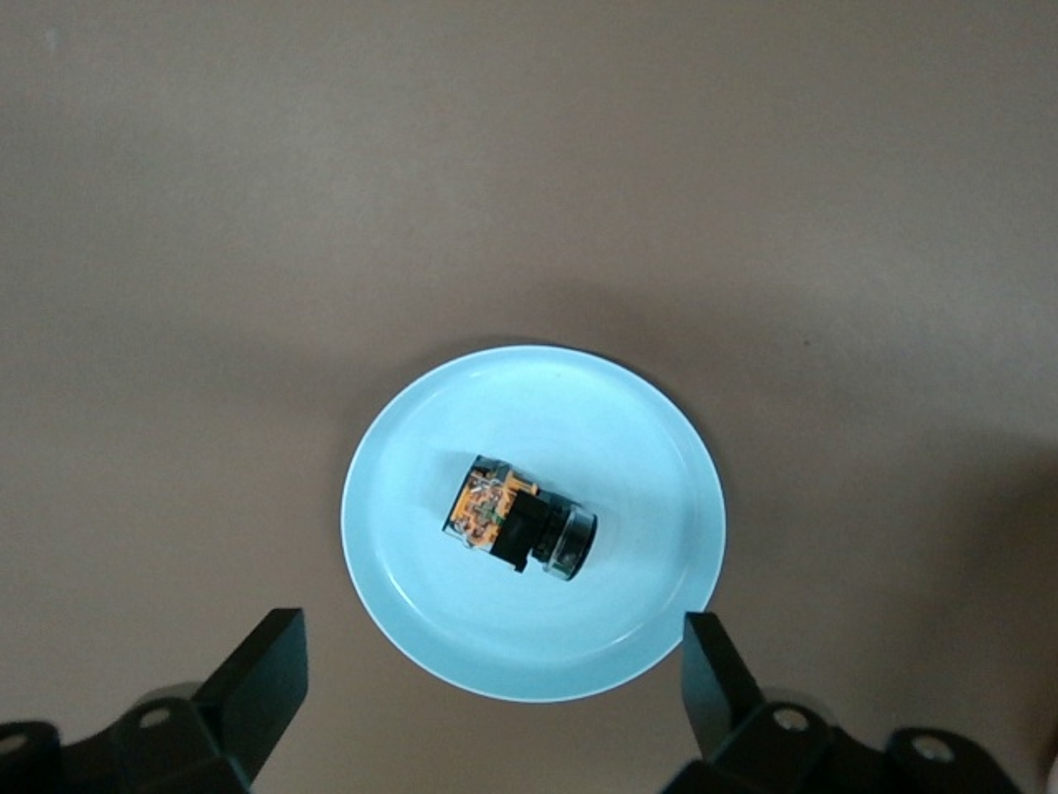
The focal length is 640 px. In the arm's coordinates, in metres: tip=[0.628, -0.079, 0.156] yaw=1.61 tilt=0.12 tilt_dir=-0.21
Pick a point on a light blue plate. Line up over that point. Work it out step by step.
Light blue plate: pixel (629, 429)
Going straight down, the gripper lands at: (522, 466)
Offset right in the picture ≈ 0.052 m
Offset up in the picture ≈ 0.019 m
Picture right, in the arm's axes = (cos(yaw), sin(yaw)) = (cos(1.61), sin(1.61)) = (-0.039, 0.999)
Picture up, in the arm's axes = (-sin(yaw), cos(yaw)) = (-0.999, -0.039)
Move = offset right × picture right + offset up × picture up = 0.052 × (-0.039, 0.999) + 0.019 × (-0.999, -0.039) = (-0.021, 0.051) m
New position = tip + move = (0.628, -0.079) + (-0.021, 0.051) = (0.607, -0.028) m
Length of the move = √((-0.021)² + 0.051²) = 0.055 m
Lined up to begin with (within 0.02 m)? 0.055 ≥ 0.02, so no
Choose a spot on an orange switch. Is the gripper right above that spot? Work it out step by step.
Orange switch: pixel (519, 520)
Going straight down, the gripper lands at: (522, 466)
Offset right in the picture ≈ 0.000 m
Offset up in the picture ≈ -0.018 m
Picture right, in the arm's axes = (cos(yaw), sin(yaw)) = (cos(1.61), sin(1.61)) = (-0.039, 0.999)
Picture up, in the arm's axes = (-sin(yaw), cos(yaw)) = (-0.999, -0.039)
Move = offset right × picture right + offset up × picture up = 0.000 × (-0.039, 0.999) + (-0.018) × (-0.999, -0.039) = (0.018, 0.001) m
New position = tip + move = (0.628, -0.079) + (0.018, 0.001) = (0.646, -0.078) m
Length of the move = √(0.018² + 0.001²) = 0.018 m
Lined up (within 0.02 m)? 0.018 < 0.02, so yes
